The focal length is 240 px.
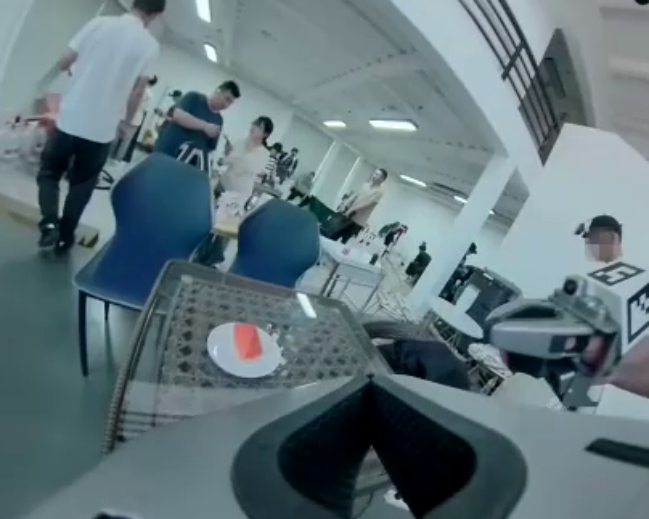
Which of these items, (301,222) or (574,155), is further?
(574,155)

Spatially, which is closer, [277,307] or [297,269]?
[277,307]

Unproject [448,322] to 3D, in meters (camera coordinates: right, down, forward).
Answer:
(0.742, 0.385, 1.318)

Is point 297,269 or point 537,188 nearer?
point 297,269

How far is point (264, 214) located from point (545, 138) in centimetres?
396.3

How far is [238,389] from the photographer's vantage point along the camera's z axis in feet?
1.314

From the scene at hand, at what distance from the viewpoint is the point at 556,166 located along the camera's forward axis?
2.246m

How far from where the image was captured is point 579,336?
143 mm

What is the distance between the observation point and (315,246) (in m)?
1.285

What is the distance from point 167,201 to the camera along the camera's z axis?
0.931 metres

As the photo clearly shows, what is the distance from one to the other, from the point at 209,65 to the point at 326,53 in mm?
3447

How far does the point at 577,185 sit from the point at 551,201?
0.417 metres

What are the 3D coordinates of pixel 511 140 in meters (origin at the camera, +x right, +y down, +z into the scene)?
(1.984, -1.317, 2.000)

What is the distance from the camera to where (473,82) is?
1.540m

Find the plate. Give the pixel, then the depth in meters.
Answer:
(225, 357), 0.438 meters

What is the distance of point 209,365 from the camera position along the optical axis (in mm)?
420

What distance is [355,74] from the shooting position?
279.0 cm

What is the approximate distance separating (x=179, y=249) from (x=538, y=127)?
4117 mm
